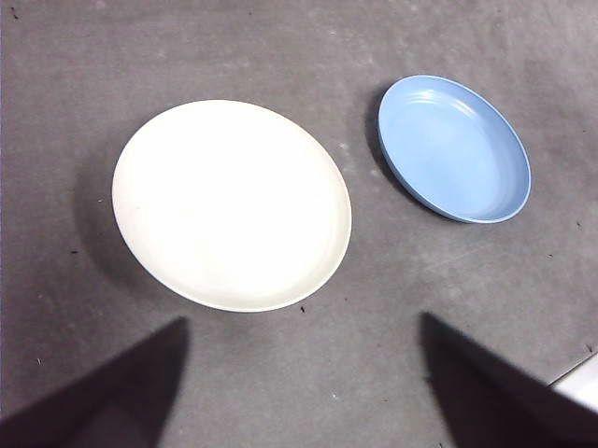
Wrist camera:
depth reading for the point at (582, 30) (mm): 784
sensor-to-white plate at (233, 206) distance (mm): 381
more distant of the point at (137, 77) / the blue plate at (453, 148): blue plate at (453, 148)
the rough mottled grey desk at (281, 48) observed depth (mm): 491
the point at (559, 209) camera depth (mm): 534
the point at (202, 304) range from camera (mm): 315
